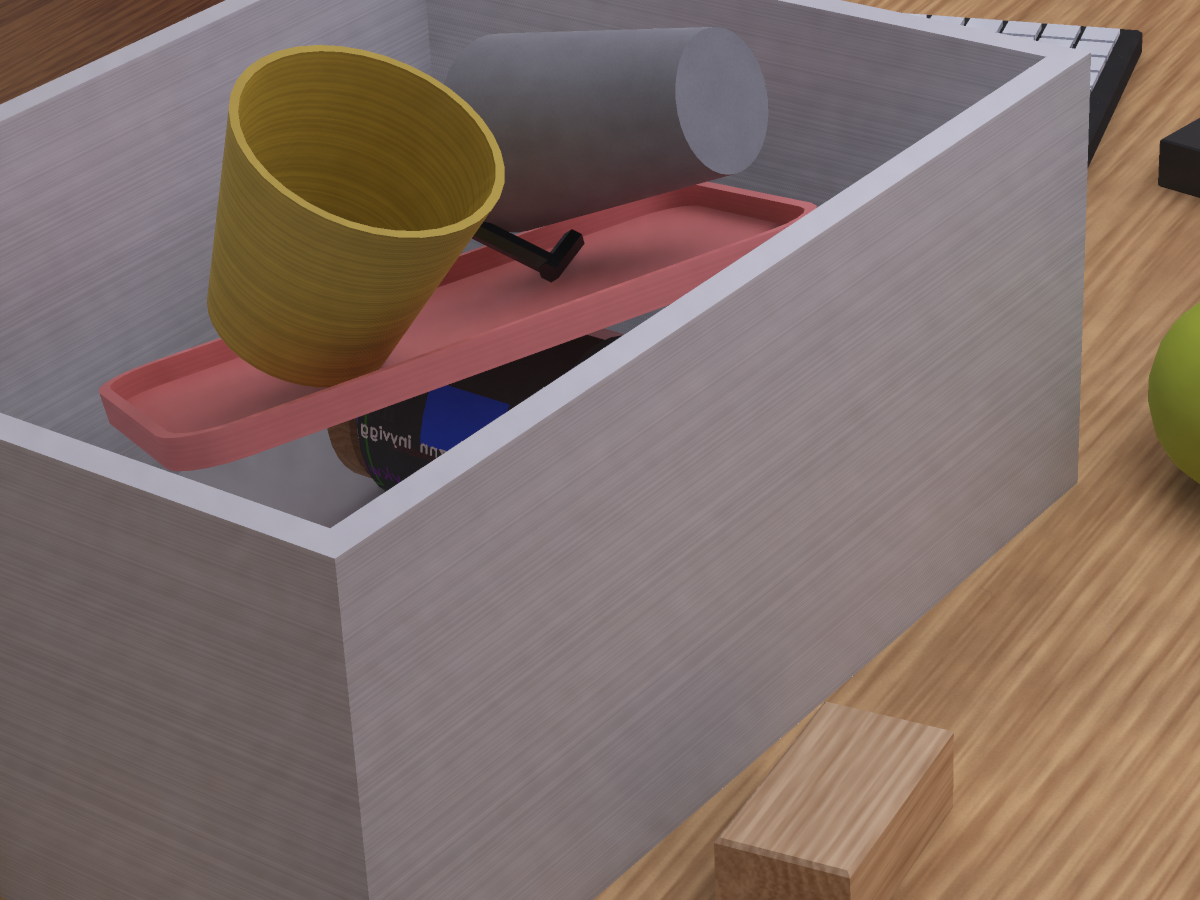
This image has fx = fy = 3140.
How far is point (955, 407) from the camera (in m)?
1.066
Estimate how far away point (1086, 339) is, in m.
1.264
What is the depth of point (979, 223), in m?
1.046
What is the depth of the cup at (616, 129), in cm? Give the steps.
Physical size ≈ 5.8 cm
Opposite edges: (590, 31), (636, 200)
Apparent size = √((636 - 590)² + (200 - 31)²) = 175 px
Distance from the camera = focal length · physical size / apparent size = 3140 · 5.8 / 175 = 104.1 cm
